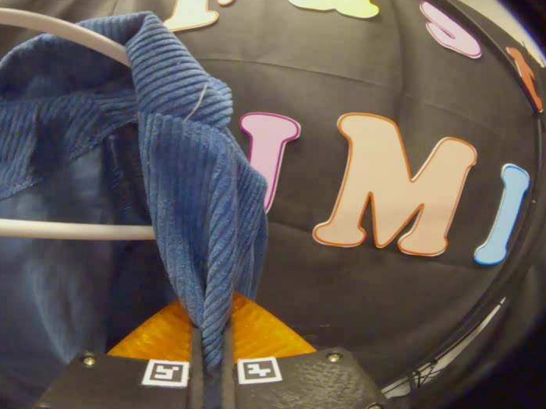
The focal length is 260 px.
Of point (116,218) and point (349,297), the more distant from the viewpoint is point (349,297).
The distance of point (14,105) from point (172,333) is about 0.135 m.
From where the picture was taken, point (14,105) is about 0.054 m away.
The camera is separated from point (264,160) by 0.491 m.
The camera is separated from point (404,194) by 0.465 m.
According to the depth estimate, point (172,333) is 0.085 m from the camera.
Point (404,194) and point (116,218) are 0.502 m apart.
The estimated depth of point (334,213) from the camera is 0.493 m.
